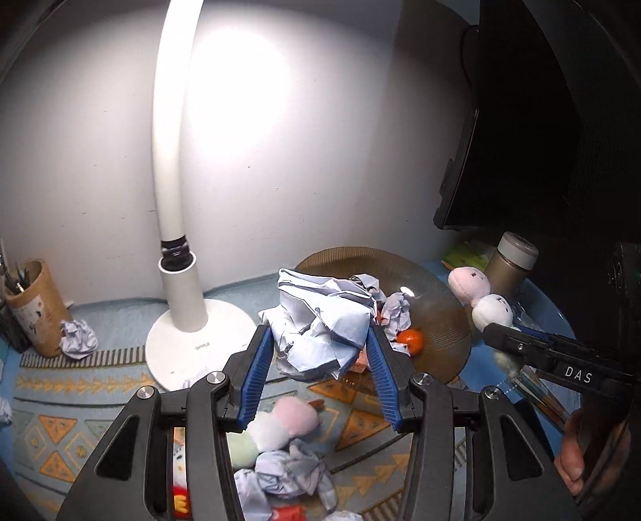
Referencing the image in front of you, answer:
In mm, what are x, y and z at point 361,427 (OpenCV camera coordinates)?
(51, 186, 238)

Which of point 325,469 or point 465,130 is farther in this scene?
point 465,130

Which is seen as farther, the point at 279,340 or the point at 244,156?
the point at 244,156

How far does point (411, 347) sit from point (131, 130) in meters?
0.451

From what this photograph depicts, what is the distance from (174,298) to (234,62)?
28.1cm

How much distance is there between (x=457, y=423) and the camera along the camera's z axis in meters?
0.058

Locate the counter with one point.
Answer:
[99, 385]

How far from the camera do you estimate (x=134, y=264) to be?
0.280 meters

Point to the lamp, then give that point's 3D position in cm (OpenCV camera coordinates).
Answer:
[176, 304], at (-16.8, 4.5, 25.7)

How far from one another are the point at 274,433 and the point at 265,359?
16.0 cm

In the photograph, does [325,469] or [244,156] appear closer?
[325,469]

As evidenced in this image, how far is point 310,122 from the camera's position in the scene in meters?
0.276

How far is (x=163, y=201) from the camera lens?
7.59 inches

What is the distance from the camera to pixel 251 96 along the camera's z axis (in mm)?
228

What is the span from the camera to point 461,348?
276mm

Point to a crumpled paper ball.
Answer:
(321, 324)

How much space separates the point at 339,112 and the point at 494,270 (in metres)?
0.320

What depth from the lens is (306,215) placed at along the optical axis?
36.0 centimetres

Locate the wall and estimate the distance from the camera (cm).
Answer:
(321, 160), 31.6 cm

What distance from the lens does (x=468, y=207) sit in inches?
12.98

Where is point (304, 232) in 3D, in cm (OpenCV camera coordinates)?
(-2.1, -5.3, 37.6)
